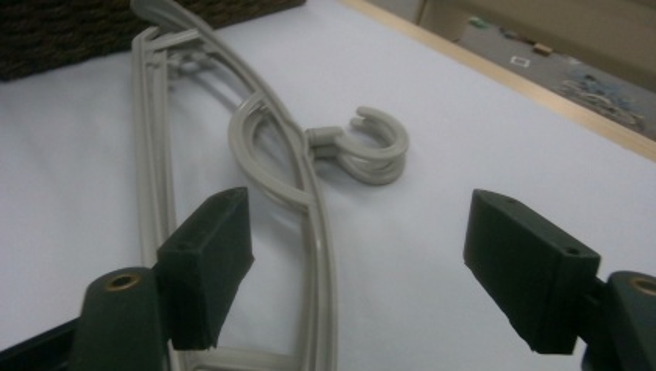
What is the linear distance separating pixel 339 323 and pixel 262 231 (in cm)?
7.6

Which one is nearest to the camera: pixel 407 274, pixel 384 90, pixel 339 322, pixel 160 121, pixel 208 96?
pixel 339 322

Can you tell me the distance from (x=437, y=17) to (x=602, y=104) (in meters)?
0.98

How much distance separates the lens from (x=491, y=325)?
7.63 inches

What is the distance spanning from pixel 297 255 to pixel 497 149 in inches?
8.51

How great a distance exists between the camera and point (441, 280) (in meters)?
0.21

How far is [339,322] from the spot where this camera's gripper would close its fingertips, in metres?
0.10

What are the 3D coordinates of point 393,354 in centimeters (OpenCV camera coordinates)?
(3.5, 8.9, 17.7)

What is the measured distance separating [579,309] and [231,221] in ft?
0.26

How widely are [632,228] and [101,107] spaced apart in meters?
0.44

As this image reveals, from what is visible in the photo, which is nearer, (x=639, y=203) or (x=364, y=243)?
(x=364, y=243)

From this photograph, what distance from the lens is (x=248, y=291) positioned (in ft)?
0.63

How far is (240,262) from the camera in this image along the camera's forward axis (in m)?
0.09

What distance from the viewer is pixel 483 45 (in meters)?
2.09

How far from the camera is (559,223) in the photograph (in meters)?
0.25

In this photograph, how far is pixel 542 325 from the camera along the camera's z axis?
7.1cm

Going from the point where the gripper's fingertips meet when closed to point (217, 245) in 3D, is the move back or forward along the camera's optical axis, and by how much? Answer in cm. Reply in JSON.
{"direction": "back", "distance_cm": 3.7}

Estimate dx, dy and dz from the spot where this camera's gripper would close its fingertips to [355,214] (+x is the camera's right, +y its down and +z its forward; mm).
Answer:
(11, 11, 124)

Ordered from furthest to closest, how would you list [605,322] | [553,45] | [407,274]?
[553,45]
[407,274]
[605,322]

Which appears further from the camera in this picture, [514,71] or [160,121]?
[514,71]

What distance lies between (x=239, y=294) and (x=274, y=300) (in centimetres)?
2.0

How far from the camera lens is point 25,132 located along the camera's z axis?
0.25m

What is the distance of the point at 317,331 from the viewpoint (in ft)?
0.57

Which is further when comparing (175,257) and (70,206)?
(70,206)

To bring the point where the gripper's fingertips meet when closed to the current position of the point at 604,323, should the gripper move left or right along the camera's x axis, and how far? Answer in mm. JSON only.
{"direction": "right", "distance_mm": 43}

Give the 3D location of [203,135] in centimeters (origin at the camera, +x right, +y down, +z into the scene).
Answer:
(-10.0, -4.2, 27.2)

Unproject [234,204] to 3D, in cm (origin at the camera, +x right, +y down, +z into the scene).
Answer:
(-2.4, 0.5, 8.8)
